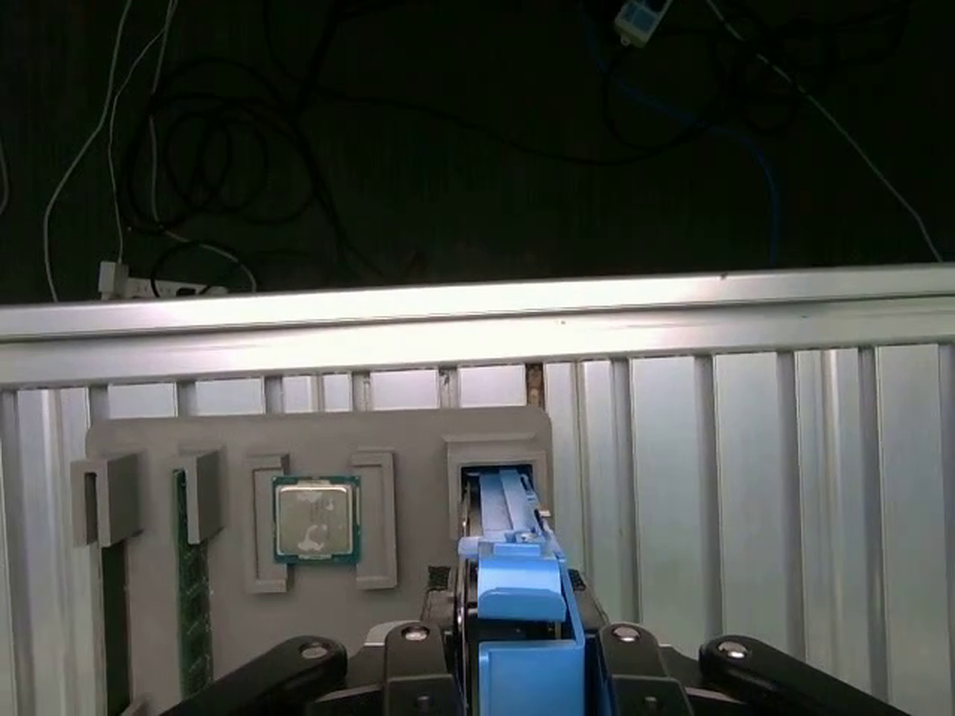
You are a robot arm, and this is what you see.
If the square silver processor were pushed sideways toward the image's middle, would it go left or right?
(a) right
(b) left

a

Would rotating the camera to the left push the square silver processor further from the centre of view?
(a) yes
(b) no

b

